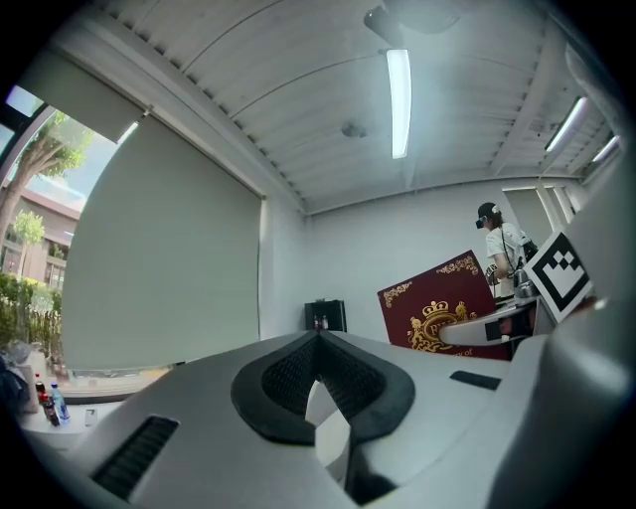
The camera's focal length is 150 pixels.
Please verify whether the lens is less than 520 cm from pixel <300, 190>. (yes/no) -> Yes
